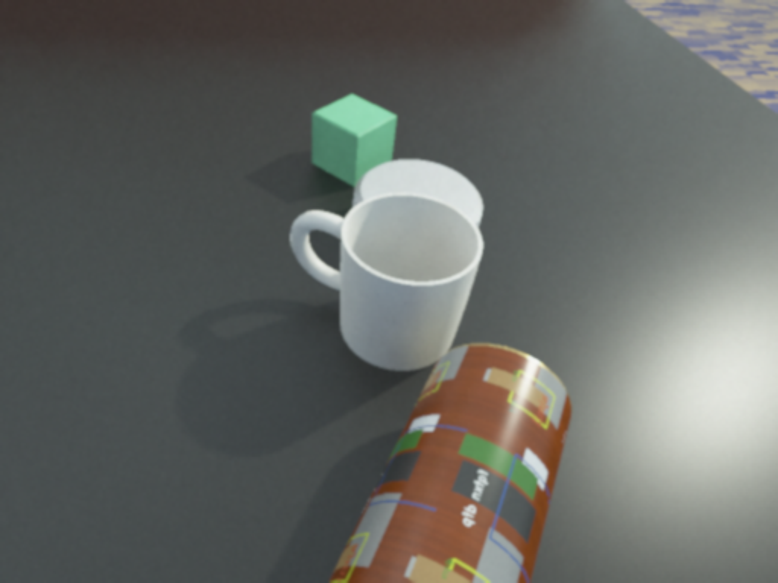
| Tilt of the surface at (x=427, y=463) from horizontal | 30 degrees |
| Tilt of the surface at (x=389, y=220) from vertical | 1 degree |
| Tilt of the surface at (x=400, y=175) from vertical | 90 degrees |
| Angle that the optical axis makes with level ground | 45 degrees |
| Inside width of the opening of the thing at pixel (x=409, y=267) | 6.8 cm |
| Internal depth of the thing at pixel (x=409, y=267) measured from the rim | 6.4 cm |
